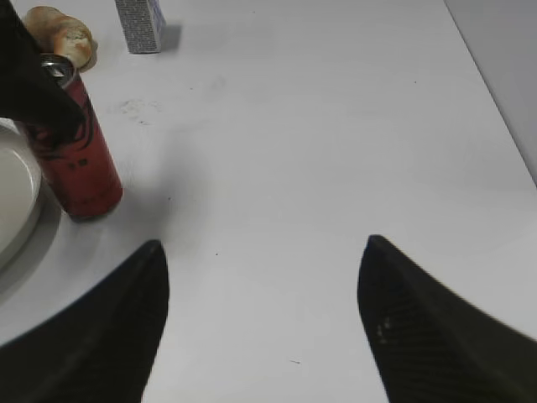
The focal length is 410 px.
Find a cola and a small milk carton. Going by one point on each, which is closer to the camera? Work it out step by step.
Cola: pixel (76, 160), depth ≈ 33.5 cm
Small milk carton: pixel (140, 23), depth ≈ 52.1 cm
Depths: 33.5 < 52.1
Closer to the camera: cola
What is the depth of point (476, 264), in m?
0.341
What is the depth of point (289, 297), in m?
0.338
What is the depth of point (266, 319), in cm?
32.9
